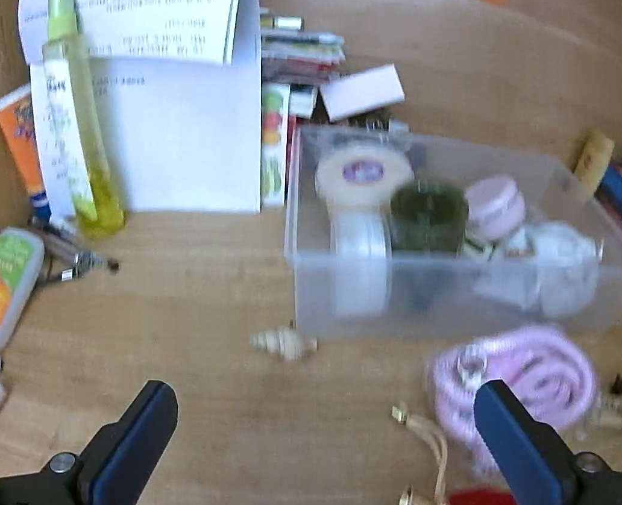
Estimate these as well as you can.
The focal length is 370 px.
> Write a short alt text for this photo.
A robot gripper reaches over a cluttered wooden surface with a clear plastic bin, a slim bottle, papers and a coiled pink cord.
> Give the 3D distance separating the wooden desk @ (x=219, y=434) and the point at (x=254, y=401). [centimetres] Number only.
2.8
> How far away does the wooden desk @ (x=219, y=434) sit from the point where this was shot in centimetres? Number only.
17.4
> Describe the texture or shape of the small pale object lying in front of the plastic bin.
It is a spiral, ridged form that looks like a seashell.
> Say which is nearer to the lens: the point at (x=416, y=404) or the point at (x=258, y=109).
point at (x=416, y=404)
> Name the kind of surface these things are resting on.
They are resting on a light brown wooden surface with visible grain.
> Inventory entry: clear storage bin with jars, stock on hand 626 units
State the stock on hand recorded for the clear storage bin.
The recorded stock on hand is 626 units.
